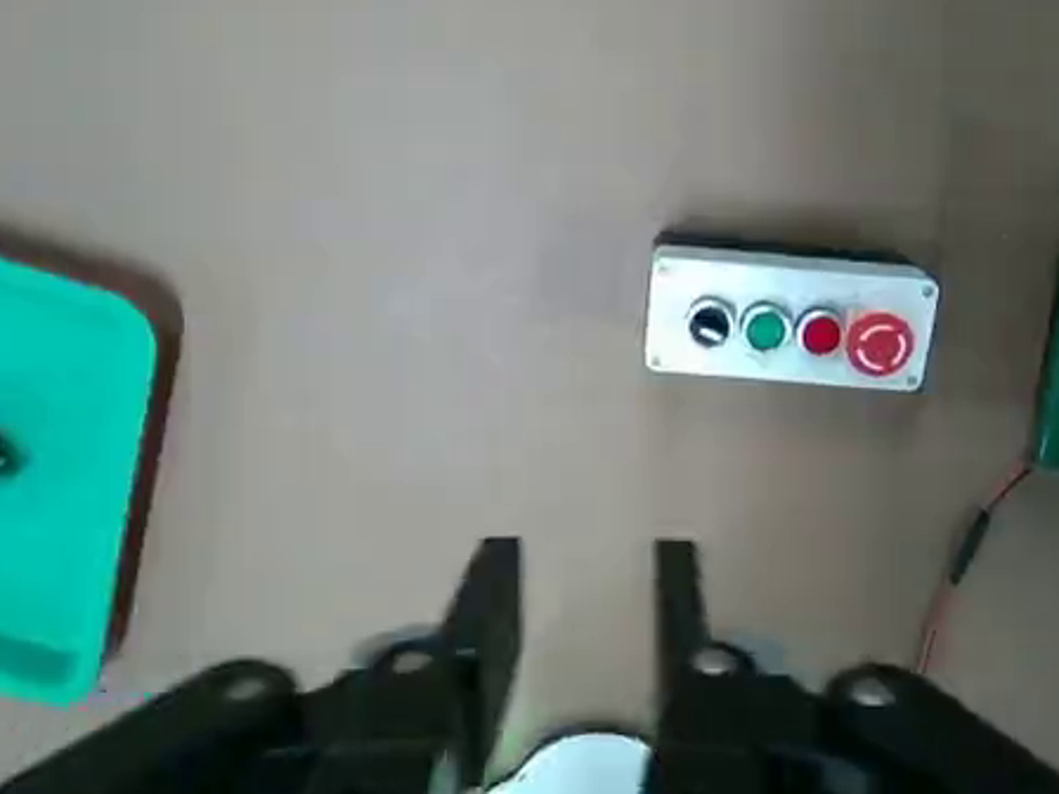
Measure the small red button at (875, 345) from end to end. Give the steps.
Actual size ≈ 3.9 cm
Edge pixels: (847, 345), (913, 345)
Size in pixels = 913 - 847 = 66 px
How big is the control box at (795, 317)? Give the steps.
Actual size ≈ 17.1 cm
Edge pixels: (647, 306), (932, 329)
Size in pixels = √((932 - 647)² + (329 - 306)²) = 286 px
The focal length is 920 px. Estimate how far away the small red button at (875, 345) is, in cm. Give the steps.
Distance = focal length · actual size / size in pixels = 920 · 3.9 / 66 = 54.4 cm
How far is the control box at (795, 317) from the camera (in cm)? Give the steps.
Distance = focal length · actual size / size in pixels = 920 · 17.1 / 286 = 55.0 cm
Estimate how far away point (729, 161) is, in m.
0.588
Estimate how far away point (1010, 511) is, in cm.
65.5
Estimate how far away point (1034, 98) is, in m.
0.573
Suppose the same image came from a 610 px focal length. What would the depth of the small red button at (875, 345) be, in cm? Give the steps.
Distance = focal length · actual size / size in pixels = 610 · 3.9 / 66 = 36.0 cm
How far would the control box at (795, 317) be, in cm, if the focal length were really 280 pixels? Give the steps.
Distance = focal length · actual size / size in pixels = 280 · 17.1 / 286 = 16.7 cm
